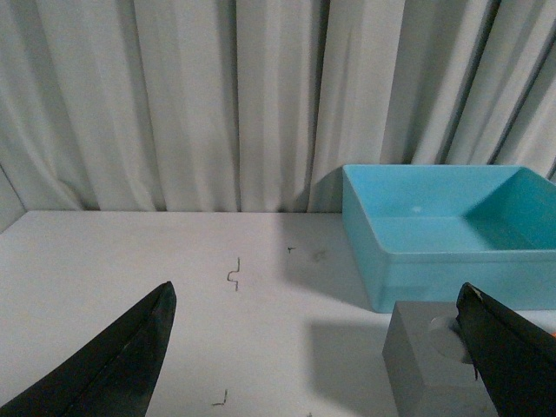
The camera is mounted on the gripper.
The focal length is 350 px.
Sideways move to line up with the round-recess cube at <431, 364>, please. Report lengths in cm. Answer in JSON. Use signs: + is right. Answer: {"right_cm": 11.5}
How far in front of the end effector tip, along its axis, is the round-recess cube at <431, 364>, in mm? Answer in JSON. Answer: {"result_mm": 102}
